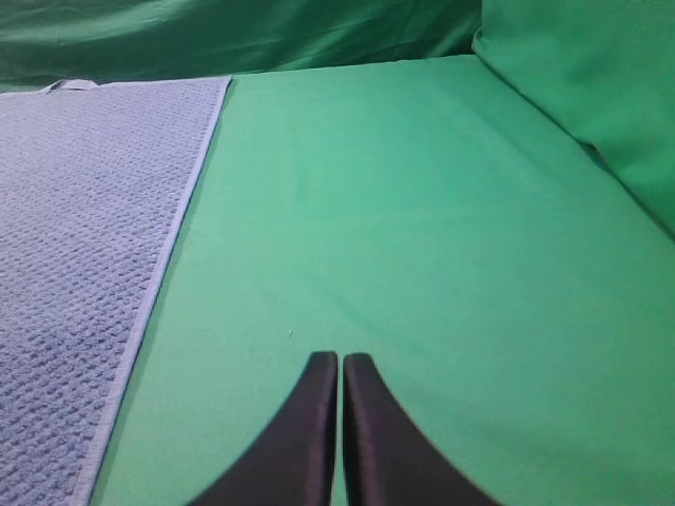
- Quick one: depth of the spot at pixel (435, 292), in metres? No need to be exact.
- Somewhere near 0.33 metres.
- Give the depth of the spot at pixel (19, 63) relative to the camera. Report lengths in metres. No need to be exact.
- It's roughly 0.68 metres from the lens.
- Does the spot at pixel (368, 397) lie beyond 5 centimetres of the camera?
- Yes.
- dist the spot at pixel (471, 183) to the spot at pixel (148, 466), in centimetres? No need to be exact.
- Close to 31 centimetres.
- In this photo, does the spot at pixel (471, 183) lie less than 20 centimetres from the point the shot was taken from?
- No.
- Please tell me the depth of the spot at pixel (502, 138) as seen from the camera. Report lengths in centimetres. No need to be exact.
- Looks like 48 centimetres.
